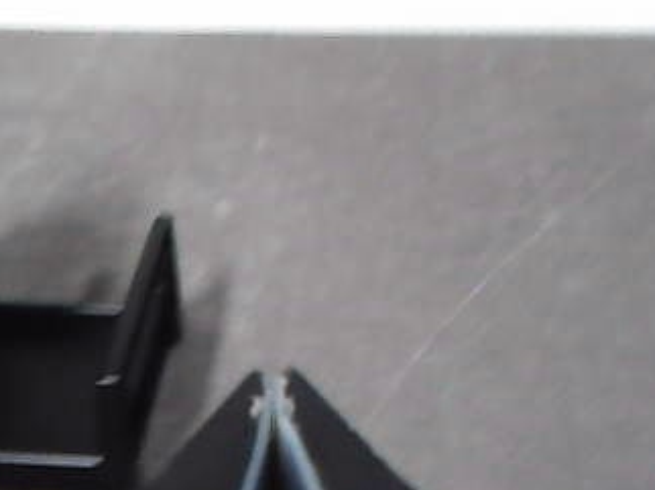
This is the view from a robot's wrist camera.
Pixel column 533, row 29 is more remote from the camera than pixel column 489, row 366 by 33.8 cm.
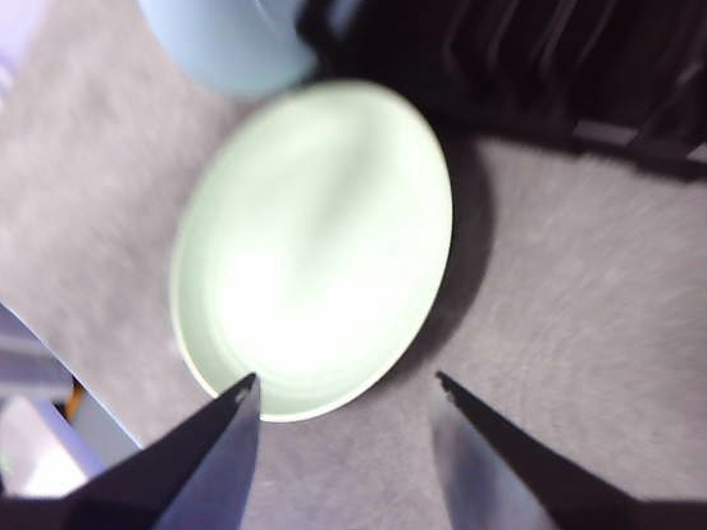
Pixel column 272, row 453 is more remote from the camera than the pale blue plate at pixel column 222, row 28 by 4.4 cm.
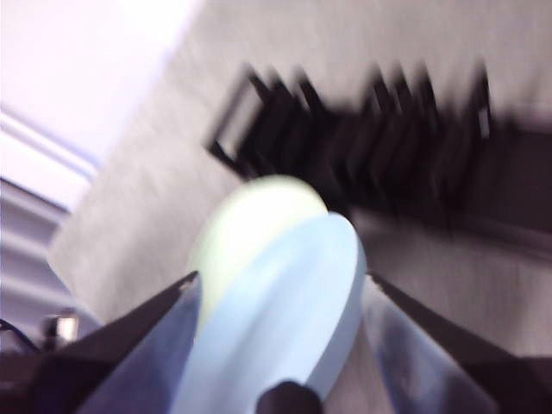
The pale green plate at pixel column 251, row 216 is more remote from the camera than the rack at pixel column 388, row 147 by 13.0 cm.
